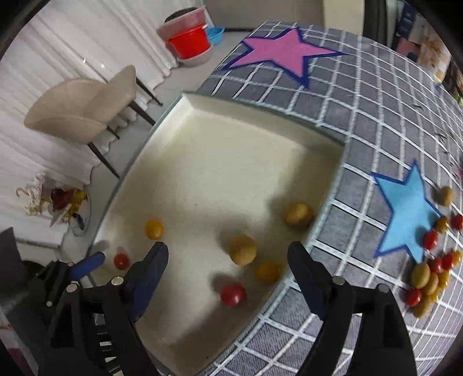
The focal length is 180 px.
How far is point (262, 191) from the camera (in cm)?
17.1
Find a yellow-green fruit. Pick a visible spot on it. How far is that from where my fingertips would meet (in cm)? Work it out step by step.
Where the fingertips would meet: pixel (228, 246), depth ≈ 12.9 cm
Yellow-green fruit: pixel (243, 250), depth ≈ 14.4 cm
Ahead = object depth - fingertip depth = 14.4 - 12.9 = 1.5 cm
Right of the fingertips ≈ 1.2 cm
Down from the fingertips ≈ 0.7 cm
Total distance = √(ahead² + right² + down²) = √(1.5² + 1.2² + 0.7²) = 2.0 cm
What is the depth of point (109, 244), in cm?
21.1
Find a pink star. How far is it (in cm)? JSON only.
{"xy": [286, 50], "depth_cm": 22.6}
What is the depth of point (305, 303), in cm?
13.1
